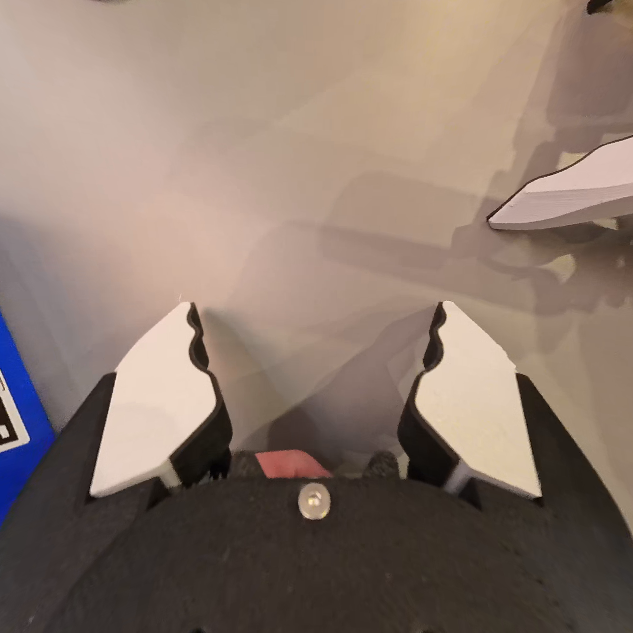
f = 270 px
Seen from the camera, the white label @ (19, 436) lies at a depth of 12 centimetres.
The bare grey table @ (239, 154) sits 15 centimetres from the camera.
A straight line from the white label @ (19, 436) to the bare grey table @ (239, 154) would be 18 centimetres long.
